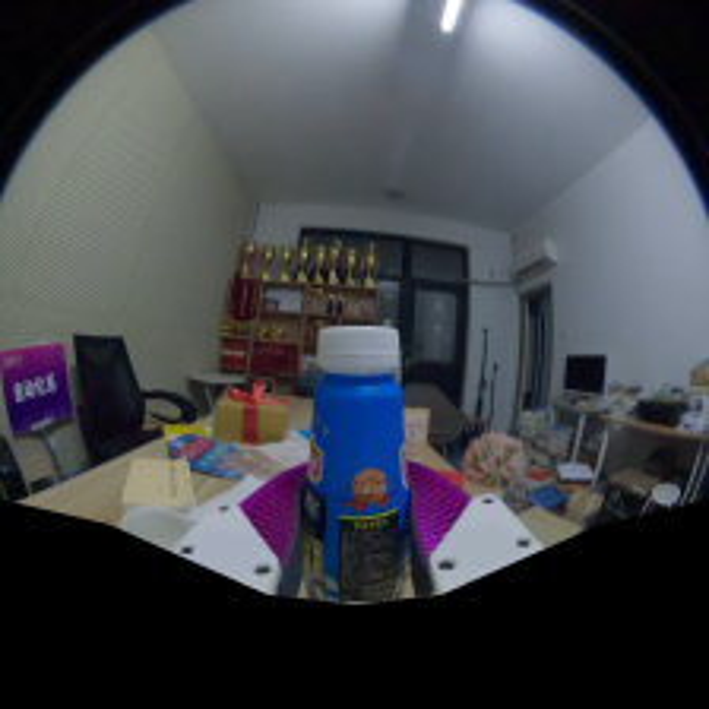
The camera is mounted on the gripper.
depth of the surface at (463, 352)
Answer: 356 centimetres
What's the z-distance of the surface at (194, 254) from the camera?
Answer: 223 centimetres
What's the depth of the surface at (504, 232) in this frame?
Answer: 352 centimetres
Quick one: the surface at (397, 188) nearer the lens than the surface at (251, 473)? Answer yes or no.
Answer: No
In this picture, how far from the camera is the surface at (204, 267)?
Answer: 247 centimetres
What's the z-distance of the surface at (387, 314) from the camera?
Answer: 353 centimetres
